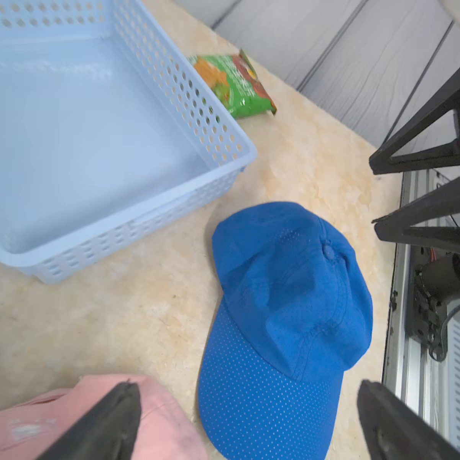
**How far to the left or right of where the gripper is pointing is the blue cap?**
right: 4.8 cm

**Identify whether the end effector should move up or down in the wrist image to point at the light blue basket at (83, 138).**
up

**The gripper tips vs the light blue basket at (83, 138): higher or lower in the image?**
lower

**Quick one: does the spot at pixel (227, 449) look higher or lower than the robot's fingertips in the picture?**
lower

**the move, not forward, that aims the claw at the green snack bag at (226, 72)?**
left: 2.3 cm, then up: 12.9 cm

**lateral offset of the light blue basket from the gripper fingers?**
left: 18.8 cm

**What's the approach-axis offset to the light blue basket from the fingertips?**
~26.4 cm

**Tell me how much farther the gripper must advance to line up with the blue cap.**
~12.1 cm

